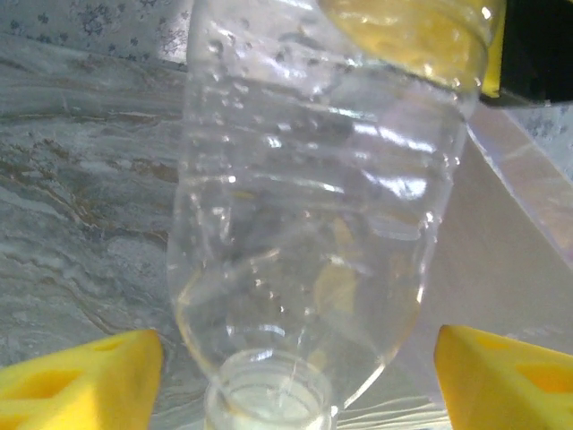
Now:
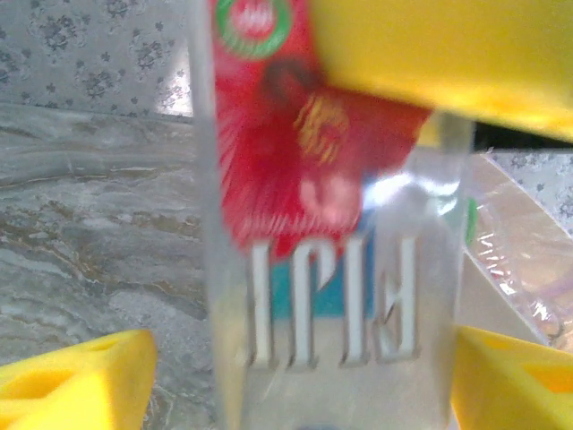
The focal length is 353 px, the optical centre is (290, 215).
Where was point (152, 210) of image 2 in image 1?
[152, 158]
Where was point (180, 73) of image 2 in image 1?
[184, 15]
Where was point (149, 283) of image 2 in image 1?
[149, 232]
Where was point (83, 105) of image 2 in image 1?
[79, 42]
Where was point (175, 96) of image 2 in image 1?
[177, 41]
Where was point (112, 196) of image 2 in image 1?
[110, 140]
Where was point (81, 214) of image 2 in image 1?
[77, 156]
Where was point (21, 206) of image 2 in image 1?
[13, 142]
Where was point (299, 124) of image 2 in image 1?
moved
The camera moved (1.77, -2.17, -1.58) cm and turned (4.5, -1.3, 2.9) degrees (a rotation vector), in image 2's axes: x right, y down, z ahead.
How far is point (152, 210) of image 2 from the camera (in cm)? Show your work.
Same point in image 1: (152, 158)
Lens distortion: small
With the camera's turn undone = (152, 158) rotated by (-4.5, 1.3, -2.9) degrees = (160, 193)
Parallax in y = 193 − 210 = -17 px
Pixels from centre = 193 − 215 = -22 px
Depth = (focal length × move down − pixels from centre × move ahead) ÷ parallax = (353 × (-2.17) − (-22) × (-1.58)) ÷ (-17) = (-766.01 − 34.76) ÷ (-17) = -800.77 ÷ (-17) = 47.1 cm
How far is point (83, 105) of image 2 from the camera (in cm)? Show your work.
Same point in image 1: (79, 42)
Lens distortion: small
With the camera's turn undone = (79, 42) rotated by (-4.5, 1.3, -2.9) degrees = (89, 87)
Parallax in y = 87 − 105 = -18 px
Pixels from centre = 87 − 215 = -128 px
Depth = (focal length × move down − pixels from centre × move ahead) ÷ parallax = (353 × (-2.17) − (-128) × (-1.58)) ÷ (-18) = (-766.01 − 202.24) ÷ (-18) = -968.25 ÷ (-18) = 53.8 cm
